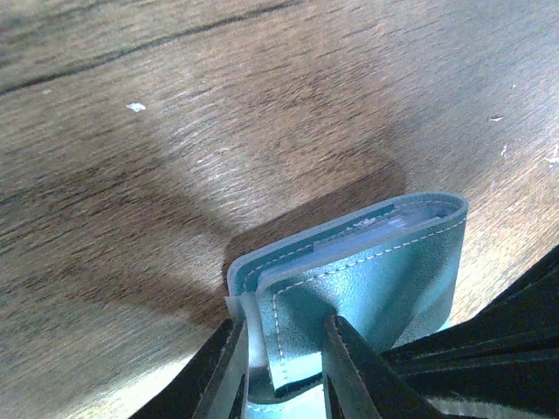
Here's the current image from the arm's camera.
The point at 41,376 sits 3 inches from the camera.
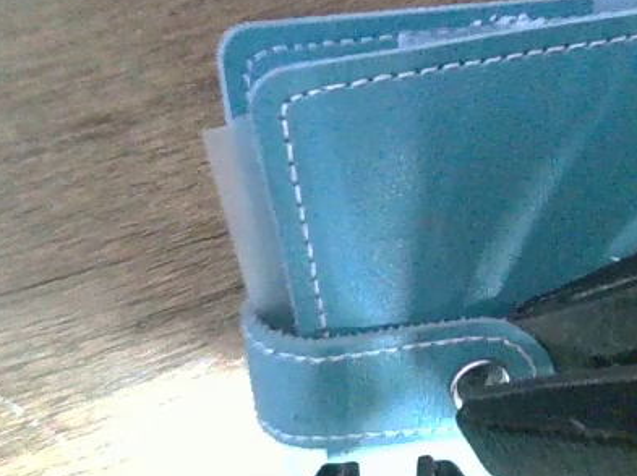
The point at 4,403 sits 4 inches from the camera.
